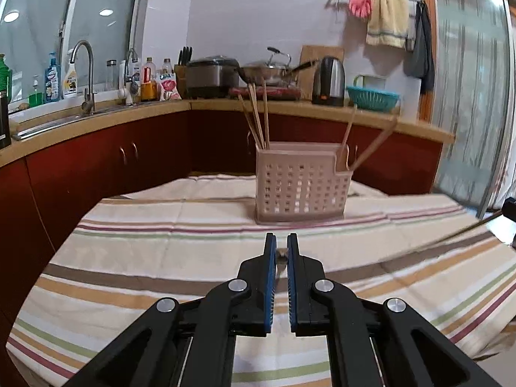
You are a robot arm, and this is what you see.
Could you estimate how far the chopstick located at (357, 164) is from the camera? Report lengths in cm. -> about 42.8 centimetres
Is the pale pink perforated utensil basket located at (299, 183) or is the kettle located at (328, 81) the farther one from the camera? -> the kettle
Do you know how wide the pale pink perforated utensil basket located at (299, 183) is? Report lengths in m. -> about 0.180 metres
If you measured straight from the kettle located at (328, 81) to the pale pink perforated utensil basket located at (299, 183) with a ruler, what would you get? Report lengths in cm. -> about 67.2 centimetres
